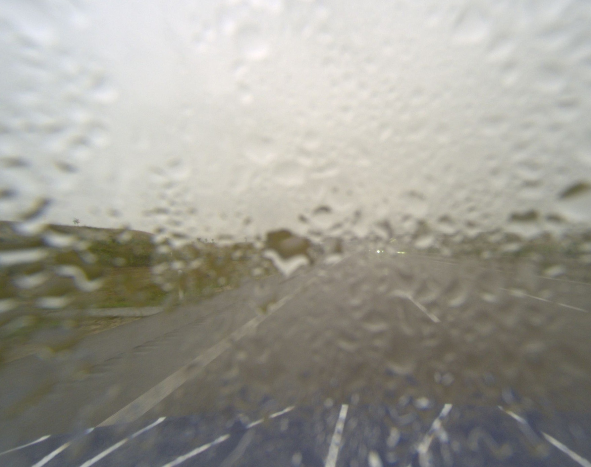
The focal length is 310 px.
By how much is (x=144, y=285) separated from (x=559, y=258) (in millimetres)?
20943

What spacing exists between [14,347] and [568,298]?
1370cm

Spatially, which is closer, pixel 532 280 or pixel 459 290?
pixel 459 290

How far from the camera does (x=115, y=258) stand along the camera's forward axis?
30.7 meters

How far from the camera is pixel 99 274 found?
25481 mm

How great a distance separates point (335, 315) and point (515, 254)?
1735cm

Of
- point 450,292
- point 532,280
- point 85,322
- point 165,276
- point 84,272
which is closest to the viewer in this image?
point 85,322

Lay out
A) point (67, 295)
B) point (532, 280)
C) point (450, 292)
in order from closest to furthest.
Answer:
point (450, 292) → point (532, 280) → point (67, 295)

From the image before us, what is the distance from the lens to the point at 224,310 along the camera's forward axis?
29.7 feet

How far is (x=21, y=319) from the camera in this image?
9.39m

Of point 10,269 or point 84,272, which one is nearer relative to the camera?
point 10,269

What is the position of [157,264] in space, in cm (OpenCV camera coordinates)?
(-1331, 322, 3331)

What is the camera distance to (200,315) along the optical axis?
8574mm

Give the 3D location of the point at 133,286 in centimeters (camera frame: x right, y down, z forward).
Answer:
(-744, 257, 1592)

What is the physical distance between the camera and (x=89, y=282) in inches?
739

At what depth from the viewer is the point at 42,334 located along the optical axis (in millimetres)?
7484

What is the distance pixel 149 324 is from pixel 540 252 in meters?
18.7

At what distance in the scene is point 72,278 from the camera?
22.1 m

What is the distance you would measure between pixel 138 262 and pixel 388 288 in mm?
27516

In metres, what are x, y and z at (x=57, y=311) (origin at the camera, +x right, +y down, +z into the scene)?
(-7.01, 2.41, 10.48)

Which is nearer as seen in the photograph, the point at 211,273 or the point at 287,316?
the point at 287,316

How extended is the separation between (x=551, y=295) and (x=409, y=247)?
53.8 m

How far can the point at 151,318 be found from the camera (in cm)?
850
